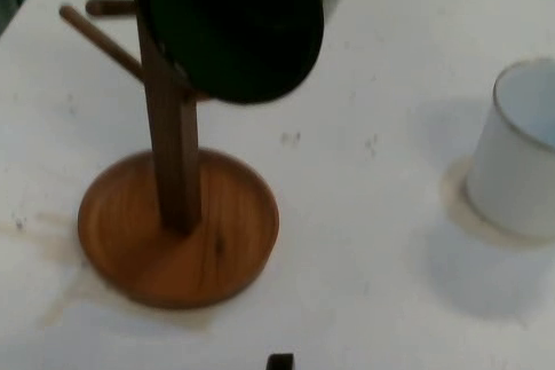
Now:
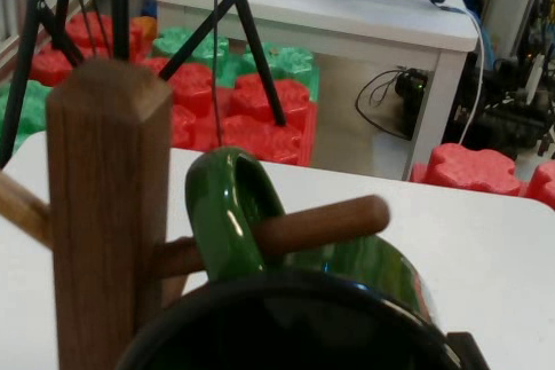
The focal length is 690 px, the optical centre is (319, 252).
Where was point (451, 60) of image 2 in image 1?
out of view
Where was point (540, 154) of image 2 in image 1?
out of view
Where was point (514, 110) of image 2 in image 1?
out of view
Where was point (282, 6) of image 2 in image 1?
out of view
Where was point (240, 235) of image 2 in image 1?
out of view
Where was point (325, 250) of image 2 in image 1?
out of view
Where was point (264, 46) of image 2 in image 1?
out of view
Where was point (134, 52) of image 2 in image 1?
out of view
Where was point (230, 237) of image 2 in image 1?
out of view
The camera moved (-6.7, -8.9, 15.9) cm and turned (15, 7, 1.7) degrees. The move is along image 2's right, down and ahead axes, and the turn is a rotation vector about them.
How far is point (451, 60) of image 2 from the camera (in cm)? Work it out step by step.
Same point in image 1: out of view, so can't triangulate
Depth by eye ≈ 129.4 cm
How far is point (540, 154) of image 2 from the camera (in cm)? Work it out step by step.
Same point in image 1: out of view, so can't triangulate
Depth by eye ≈ 228.4 cm
